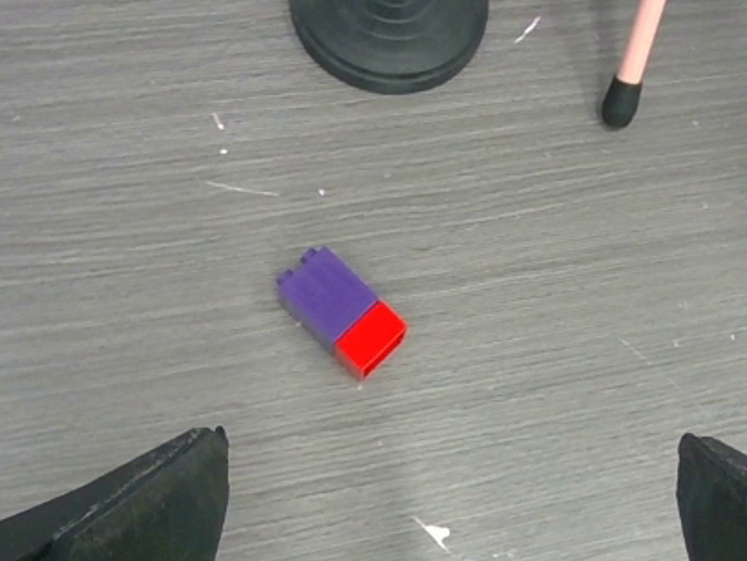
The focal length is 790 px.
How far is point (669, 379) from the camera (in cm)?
43.3
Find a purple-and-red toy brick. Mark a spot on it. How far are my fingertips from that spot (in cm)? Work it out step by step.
Where the fingertips would meet: pixel (450, 444), depth ~ 14.9 cm
Purple-and-red toy brick: pixel (331, 300), depth ~ 38.0 cm
Ahead = object depth - fingertip depth = 38.0 - 14.9 = 23.1 cm
Right of the fingertips ~ -6.1 cm
Down from the fingertips ~ -4.1 cm
Straight-line distance = sqrt(ahead**2 + right**2 + down**2) = sqrt(23.1**2 + (-6.1)**2 + (-4.1)**2) = 24.2 cm
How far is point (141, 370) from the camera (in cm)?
38.9
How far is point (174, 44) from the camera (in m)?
0.427
